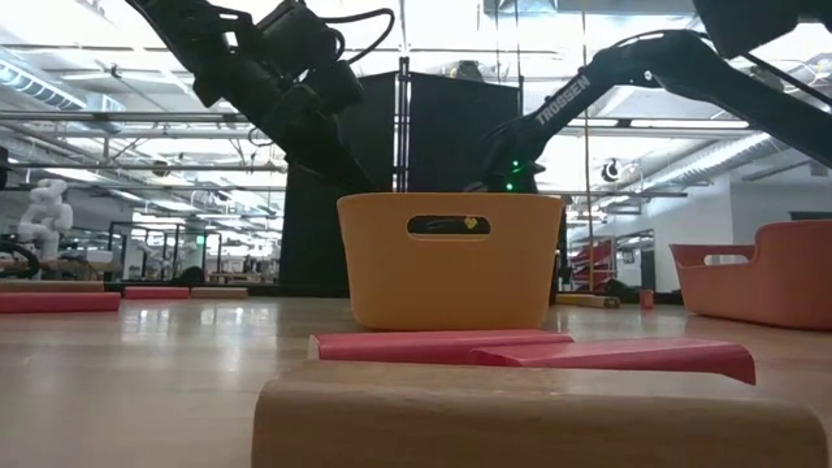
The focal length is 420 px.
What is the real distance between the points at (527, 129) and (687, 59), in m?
0.22
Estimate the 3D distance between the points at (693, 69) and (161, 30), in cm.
57.7
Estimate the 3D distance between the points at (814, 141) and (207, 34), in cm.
61.6
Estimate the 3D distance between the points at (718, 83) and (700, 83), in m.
0.02
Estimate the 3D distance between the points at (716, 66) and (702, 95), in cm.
3.2
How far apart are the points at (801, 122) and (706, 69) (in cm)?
11.1
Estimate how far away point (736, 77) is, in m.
0.47
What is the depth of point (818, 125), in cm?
42.2
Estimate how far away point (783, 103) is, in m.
0.44
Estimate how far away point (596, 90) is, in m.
0.59
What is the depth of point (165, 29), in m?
0.41
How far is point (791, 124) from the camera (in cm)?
43.7
